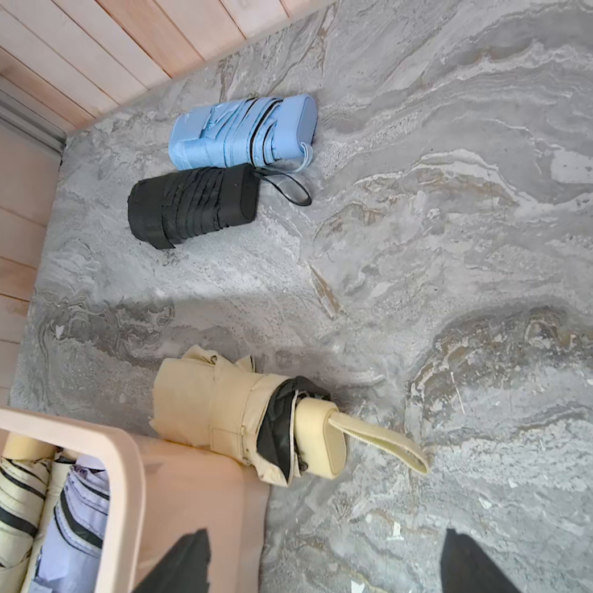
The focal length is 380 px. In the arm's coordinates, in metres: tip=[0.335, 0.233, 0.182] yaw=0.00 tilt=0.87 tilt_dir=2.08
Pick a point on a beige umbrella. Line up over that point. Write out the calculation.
Beige umbrella: at (240, 424)
Where the gripper would land: (466, 493)
Error right in the image ≈ -0.139 m
Error up in the image ≈ 0.039 m
Image right, in the arm's axes = (cos(yaw), sin(yaw)) = (cos(0.00), sin(0.00)) = (1.000, 0.000)
Image up, in the arm's axes = (-sin(yaw), cos(yaw)) = (0.000, 1.000)
Move = error right × image right + error up × image up = -0.139 × (1.000, 0.000) + 0.039 × (0.000, 1.000) = (-0.139, 0.039) m
New position = tip + move = (0.335, 0.233) + (-0.139, 0.039) = (0.196, 0.272) m
Length of the move = √((-0.139)² + 0.039²) = 0.144 m
Lined up before moving (within 0.02 m)? 0.144 ≥ 0.02, so no
